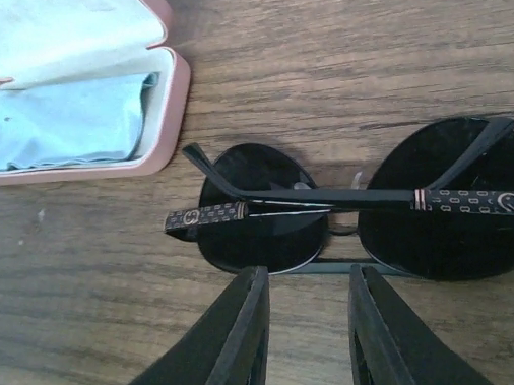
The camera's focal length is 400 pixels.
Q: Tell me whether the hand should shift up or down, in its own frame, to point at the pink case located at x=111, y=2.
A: up
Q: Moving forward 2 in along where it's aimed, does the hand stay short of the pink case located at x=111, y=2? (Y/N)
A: Y
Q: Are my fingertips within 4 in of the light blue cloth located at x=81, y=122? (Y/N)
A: N
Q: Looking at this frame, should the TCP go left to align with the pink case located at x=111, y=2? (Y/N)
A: Y
